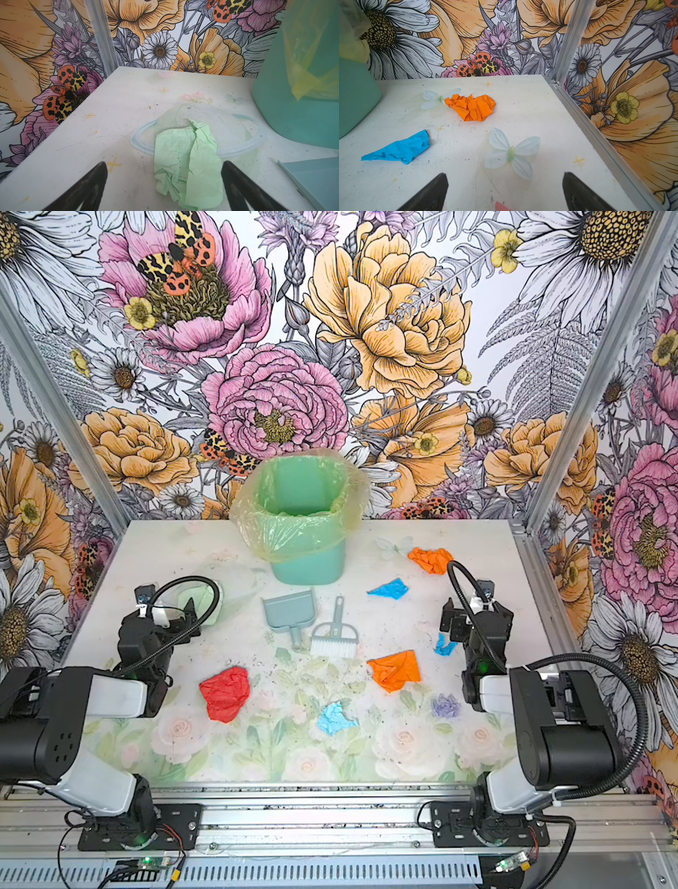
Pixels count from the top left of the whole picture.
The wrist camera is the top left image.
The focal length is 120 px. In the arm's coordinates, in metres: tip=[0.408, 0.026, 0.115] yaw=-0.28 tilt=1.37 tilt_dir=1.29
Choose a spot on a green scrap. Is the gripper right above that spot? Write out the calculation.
Green scrap: pixel (187, 165)
Spot straight below the gripper: (163, 207)
Gap right in the image ≈ 0.039 m
Gap up in the image ≈ 0.052 m
Image right, in the arm's axes = (cos(yaw), sin(yaw)) = (cos(-0.28), sin(-0.28)) = (0.961, -0.276)
Image up, in the arm's axes = (-sin(yaw), cos(yaw)) = (0.276, 0.961)
Move = gap right × image right + gap up × image up = 0.039 × (0.961, -0.276) + 0.052 × (0.276, 0.961) = (0.052, 0.039) m
Goal = tip + move = (0.408, 0.026) + (0.052, 0.039) = (0.460, 0.065) m
Distance to move = √(0.052² + 0.039²) = 0.065 m
Lined up (within 0.02 m)? 0.065 ≥ 0.02, so no
